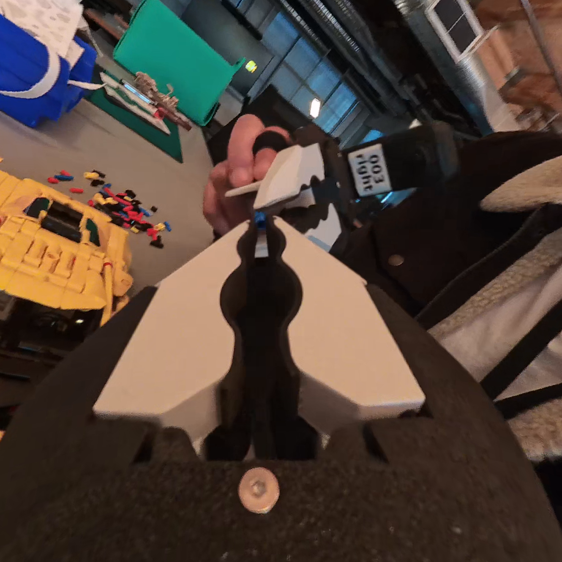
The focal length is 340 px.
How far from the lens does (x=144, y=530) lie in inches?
1.88

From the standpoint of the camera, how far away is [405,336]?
83mm

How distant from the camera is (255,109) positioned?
139.6 centimetres

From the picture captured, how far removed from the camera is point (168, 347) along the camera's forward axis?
0.08 metres

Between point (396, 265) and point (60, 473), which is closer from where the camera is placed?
point (60, 473)

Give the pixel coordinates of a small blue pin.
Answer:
(259,219)

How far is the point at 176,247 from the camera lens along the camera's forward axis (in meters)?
0.45

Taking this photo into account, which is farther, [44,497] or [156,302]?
[156,302]

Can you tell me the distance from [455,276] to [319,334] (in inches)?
12.08

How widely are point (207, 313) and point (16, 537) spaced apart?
0.05m

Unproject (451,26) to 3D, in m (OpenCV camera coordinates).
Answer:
(1.663, -2.501, 3.215)

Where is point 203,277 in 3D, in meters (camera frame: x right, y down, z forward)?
(-0.023, -0.001, 0.097)

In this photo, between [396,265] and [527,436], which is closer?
[527,436]

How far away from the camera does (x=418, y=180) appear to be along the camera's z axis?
0.26 metres

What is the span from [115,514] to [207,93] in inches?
57.84

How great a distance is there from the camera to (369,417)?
0.220ft

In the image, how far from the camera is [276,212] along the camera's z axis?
0.809 ft

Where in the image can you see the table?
[133, 137]

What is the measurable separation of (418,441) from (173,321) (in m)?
0.06
